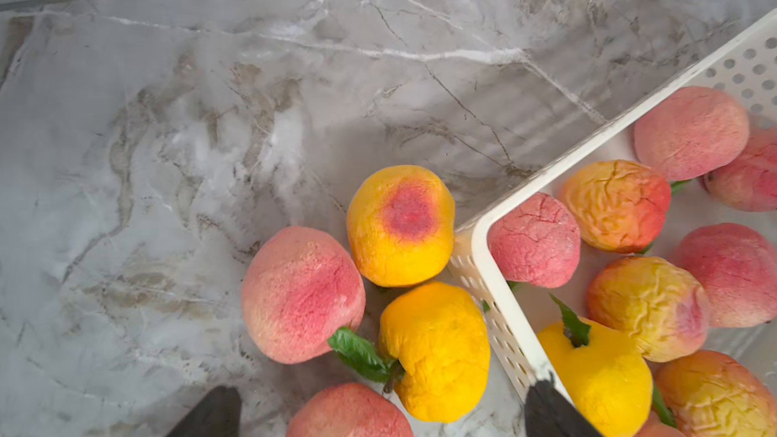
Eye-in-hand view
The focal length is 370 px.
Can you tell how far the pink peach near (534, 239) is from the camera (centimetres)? I'd say 23.3 cm.
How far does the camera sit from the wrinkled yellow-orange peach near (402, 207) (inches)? That's 8.2 in.
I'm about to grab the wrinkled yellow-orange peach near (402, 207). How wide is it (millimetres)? roughly 62 mm
